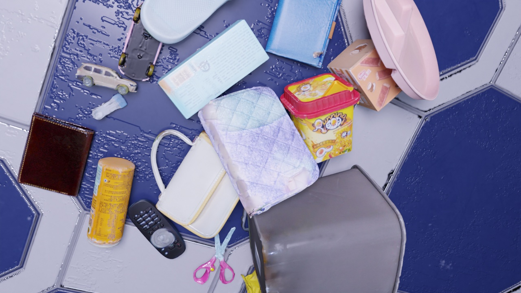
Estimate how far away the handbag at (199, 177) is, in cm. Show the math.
Opposite edges: (161, 132), (214, 236)
Actual span ≈ 20.4 cm
Span in the image = sqrt((214 - 161)^2 + (236 - 132)^2) = 117 px
Focal length ≈ 370 px
Distance = focal length * actual span / span in the image = 370 * 20.4 / 117 = 64.5 cm
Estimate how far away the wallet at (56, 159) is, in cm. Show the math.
Opposite edges: (64, 120), (45, 189)
Actual span ≈ 11.6 cm
Span in the image = sqrt((64 - 45)^2 + (189 - 120)^2) = 72 px
Distance = focal length * actual span / span in the image = 370 * 11.6 / 72 = 59.6 cm
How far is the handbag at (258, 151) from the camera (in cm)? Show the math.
Opposite edges: (233, 92), (287, 198)
Actual span ≈ 19.4 cm
Span in the image = sqrt((287 - 233)^2 + (198 - 92)^2) = 119 px
Distance = focal length * actual span / span in the image = 370 * 19.4 / 119 = 60.3 cm
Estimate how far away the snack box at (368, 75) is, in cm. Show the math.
Opposite edges: (344, 49), (390, 101)
Actual span ≈ 12.1 cm
Span in the image = sqrt((390 - 344)^2 + (101 - 49)^2) = 69 px
Distance = focal length * actual span / span in the image = 370 * 12.1 / 69 = 64.9 cm
